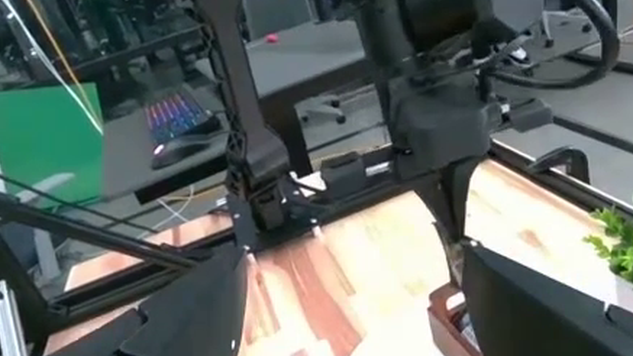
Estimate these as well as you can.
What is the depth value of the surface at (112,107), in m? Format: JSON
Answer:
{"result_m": 3.63}
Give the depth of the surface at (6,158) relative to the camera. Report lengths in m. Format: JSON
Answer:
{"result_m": 3.10}
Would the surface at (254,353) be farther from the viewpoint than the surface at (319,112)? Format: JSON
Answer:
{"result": false}
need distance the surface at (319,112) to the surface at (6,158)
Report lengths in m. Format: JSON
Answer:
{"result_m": 2.16}
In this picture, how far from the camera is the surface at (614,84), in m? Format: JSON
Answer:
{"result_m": 2.78}
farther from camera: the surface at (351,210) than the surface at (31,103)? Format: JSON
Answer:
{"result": false}
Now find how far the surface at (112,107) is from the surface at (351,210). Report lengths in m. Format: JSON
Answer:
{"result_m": 3.37}
